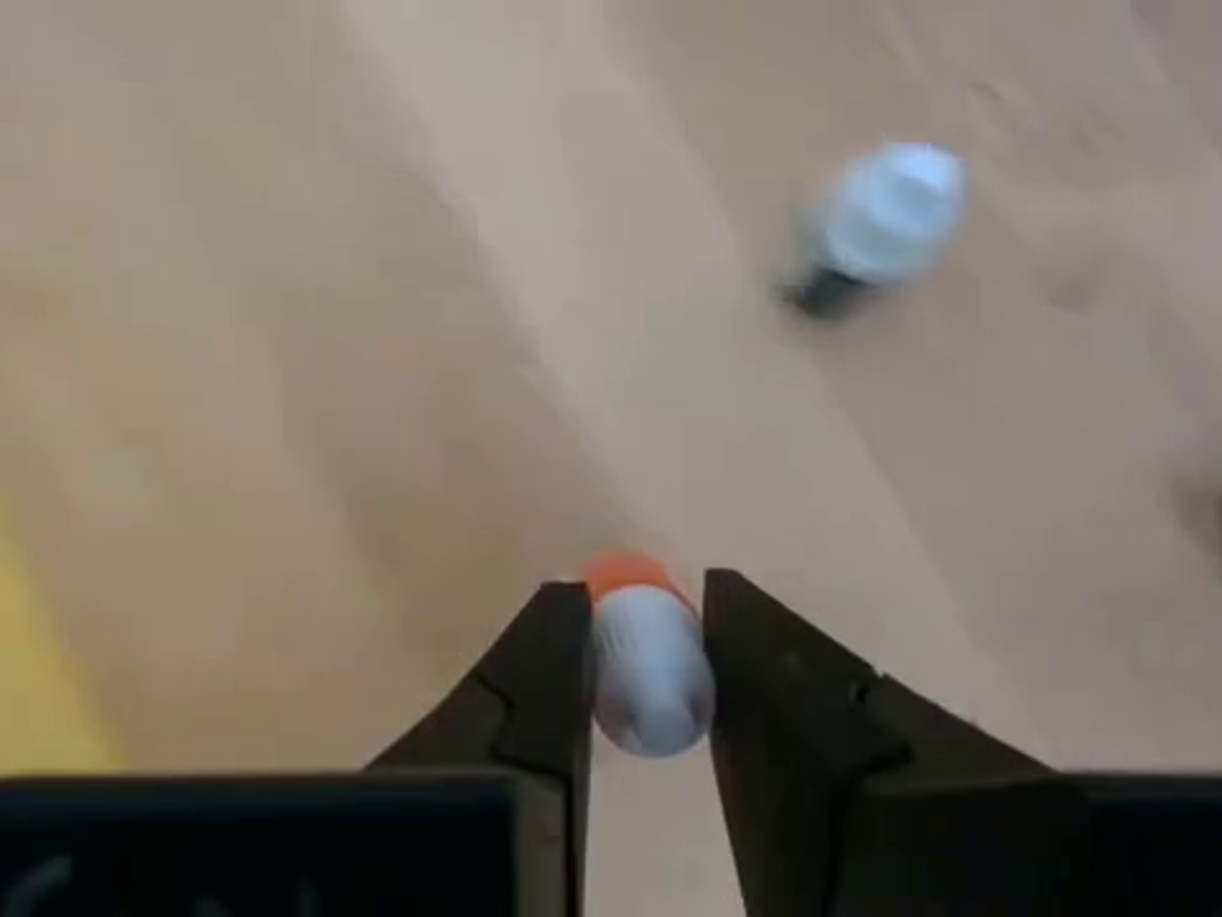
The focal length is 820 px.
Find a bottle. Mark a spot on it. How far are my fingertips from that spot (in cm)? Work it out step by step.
Where the fingertips would meet: pixel (645, 602), depth ≈ 10.9 cm
Bottle: pixel (884, 217), depth ≈ 12.4 cm
Forward = object depth - fingertip depth = 12.4 - 10.9 = 1.5 cm
Right of the fingertips ≈ 3.8 cm
Down from the fingertips ≈ -5.6 cm
Total distance = √(forward² + right² + down²) = √(1.5² + 3.8² + (-5.6)²) = 6.9 cm
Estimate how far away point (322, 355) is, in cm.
16.0
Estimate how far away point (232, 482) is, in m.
0.157
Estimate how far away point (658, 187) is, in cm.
16.5
